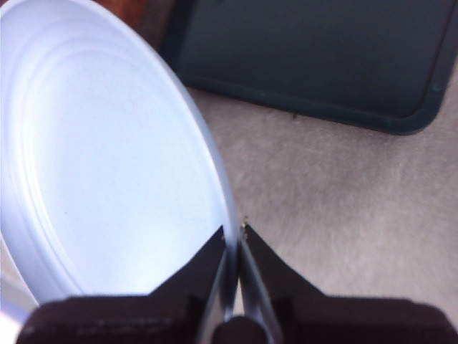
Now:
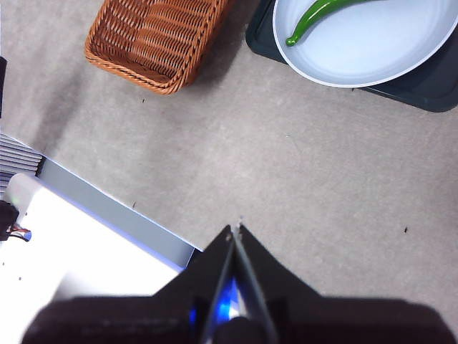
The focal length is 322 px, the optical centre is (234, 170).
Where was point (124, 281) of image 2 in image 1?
out of view
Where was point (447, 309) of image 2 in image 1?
out of view
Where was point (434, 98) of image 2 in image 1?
[399, 117]
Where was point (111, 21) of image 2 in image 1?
out of view
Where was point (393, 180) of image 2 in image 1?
[364, 233]
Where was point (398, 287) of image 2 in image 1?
out of view
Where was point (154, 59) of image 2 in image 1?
hidden
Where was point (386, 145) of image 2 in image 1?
[348, 187]
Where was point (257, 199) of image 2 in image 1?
hidden
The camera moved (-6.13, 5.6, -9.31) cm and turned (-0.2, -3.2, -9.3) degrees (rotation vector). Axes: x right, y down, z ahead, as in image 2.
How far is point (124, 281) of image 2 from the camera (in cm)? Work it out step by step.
In image 1: out of view, so can't triangulate
Depth ≈ 45.3 cm
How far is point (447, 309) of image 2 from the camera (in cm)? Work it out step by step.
In image 1: out of view, so can't triangulate
Depth ≈ 30.7 cm
